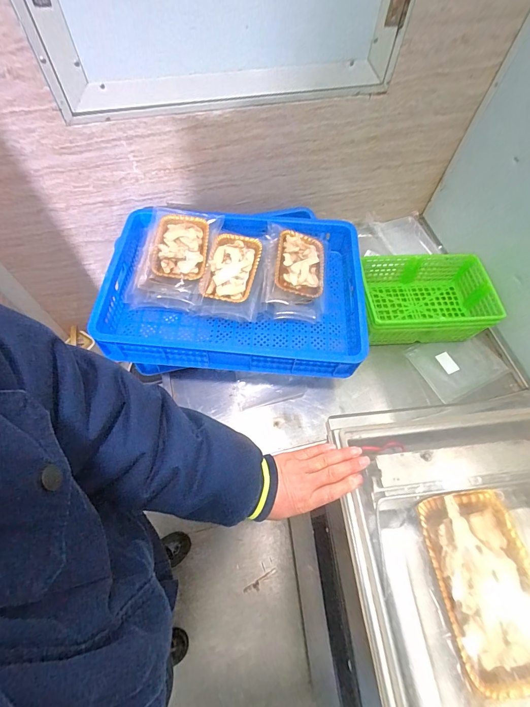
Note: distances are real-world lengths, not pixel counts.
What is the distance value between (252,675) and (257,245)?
121.3 cm

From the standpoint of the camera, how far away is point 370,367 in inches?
37.45

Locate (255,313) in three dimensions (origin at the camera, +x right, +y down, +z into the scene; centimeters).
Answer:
(-2.2, -9.4, 81.6)

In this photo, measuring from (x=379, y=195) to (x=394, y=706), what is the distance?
115.8cm

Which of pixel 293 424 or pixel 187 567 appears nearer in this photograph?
pixel 293 424

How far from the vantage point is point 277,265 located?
2.788 ft

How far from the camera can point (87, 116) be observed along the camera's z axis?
76.4 cm

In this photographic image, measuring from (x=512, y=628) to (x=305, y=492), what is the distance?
27.1 centimetres

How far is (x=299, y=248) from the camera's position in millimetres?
886

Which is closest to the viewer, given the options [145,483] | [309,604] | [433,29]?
[145,483]

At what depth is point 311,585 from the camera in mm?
1088

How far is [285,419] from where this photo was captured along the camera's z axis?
87.2cm

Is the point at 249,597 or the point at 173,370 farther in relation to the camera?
the point at 249,597

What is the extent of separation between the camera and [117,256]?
0.907 meters

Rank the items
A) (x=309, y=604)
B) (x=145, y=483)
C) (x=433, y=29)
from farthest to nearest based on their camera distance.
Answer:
1. (x=309, y=604)
2. (x=433, y=29)
3. (x=145, y=483)

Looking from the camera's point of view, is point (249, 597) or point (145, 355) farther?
point (249, 597)

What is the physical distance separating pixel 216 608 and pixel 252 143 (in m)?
1.348

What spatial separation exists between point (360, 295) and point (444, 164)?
1.830ft

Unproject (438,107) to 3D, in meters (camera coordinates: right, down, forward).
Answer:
(0.442, -0.625, 0.882)

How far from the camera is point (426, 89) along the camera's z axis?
32.97 inches

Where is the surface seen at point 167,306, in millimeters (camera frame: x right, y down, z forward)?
(-238, -115, 843)

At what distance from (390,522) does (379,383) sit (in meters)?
0.490

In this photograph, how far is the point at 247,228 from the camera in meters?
0.927
